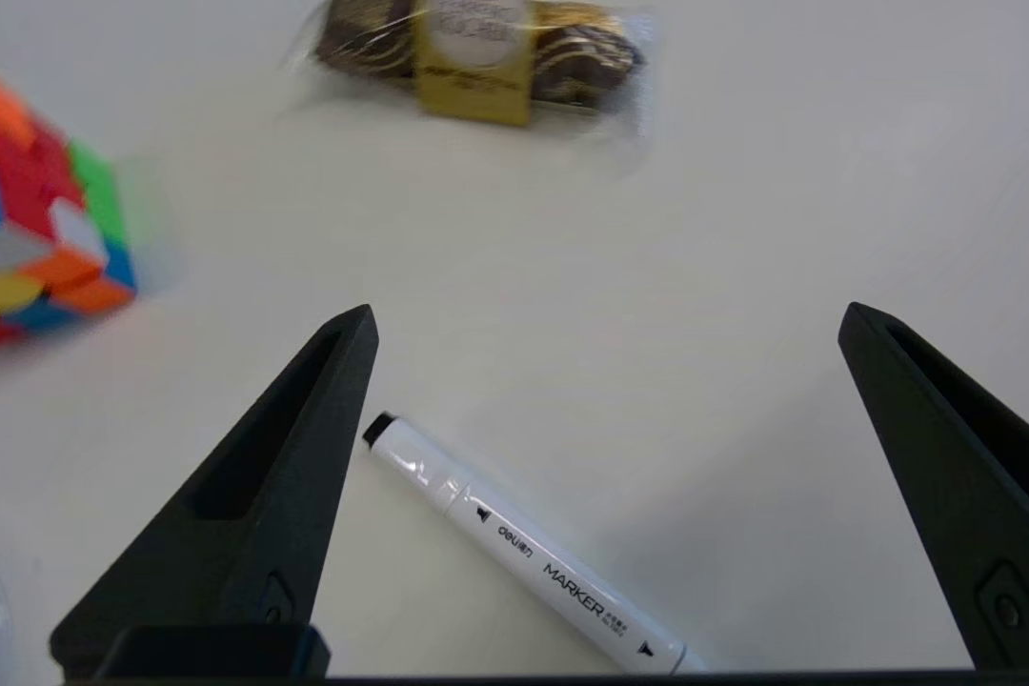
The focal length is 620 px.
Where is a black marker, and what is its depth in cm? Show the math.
Location: (523, 552)
Edges: (515, 576), (546, 537)
Span in pixels = sqrt((546 - 515)^2 + (576 - 537)^2) = 50 px
Real span ≈ 1.4 cm
Distance = focal length * real span / span in pixels = 620 * 1.4 / 50 = 17.4 cm
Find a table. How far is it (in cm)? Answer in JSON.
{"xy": [713, 237], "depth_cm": 21.9}
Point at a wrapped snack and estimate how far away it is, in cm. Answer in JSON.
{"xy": [484, 48], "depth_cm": 21.2}
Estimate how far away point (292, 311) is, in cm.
21.6
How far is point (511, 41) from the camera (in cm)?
21.0
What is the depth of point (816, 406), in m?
0.202
